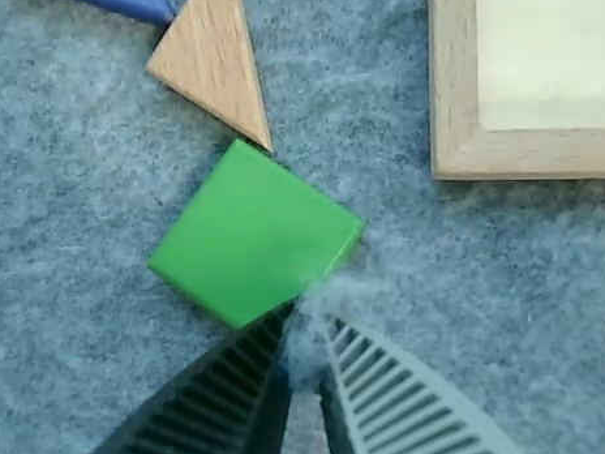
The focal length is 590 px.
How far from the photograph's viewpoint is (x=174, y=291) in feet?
0.462

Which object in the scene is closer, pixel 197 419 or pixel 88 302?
pixel 197 419

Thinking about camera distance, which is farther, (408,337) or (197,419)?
(408,337)

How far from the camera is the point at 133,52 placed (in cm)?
14.7

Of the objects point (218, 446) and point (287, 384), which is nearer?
point (218, 446)

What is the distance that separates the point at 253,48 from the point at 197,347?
73 millimetres

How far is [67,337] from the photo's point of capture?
0.467 feet

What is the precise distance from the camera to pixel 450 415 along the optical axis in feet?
0.280

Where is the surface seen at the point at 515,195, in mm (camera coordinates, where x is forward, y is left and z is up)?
(134, -49, 7)

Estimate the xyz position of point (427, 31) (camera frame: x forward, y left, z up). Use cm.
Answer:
(14.0, -3.0, 4.7)

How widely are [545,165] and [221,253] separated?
2.87 inches

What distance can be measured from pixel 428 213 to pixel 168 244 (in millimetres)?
59

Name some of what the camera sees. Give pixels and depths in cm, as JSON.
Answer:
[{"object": "green square", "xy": [254, 230], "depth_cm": 13.0}, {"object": "plain wooden triangle", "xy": [217, 50], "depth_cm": 13.5}]

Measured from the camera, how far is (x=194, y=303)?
0.459ft

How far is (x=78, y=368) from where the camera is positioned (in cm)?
14.2

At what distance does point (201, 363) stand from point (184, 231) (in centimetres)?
3.8

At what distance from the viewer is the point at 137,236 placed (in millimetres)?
143

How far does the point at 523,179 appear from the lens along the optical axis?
0.440 feet
